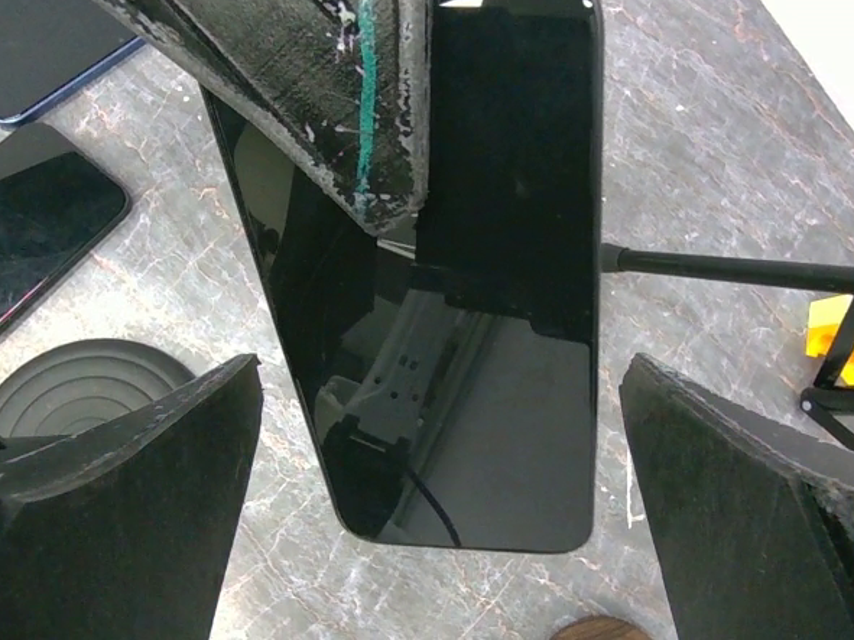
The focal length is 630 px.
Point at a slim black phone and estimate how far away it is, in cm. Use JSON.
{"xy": [435, 315], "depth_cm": 13.1}
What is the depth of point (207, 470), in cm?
11.3
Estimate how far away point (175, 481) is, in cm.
10.1
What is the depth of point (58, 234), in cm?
32.8
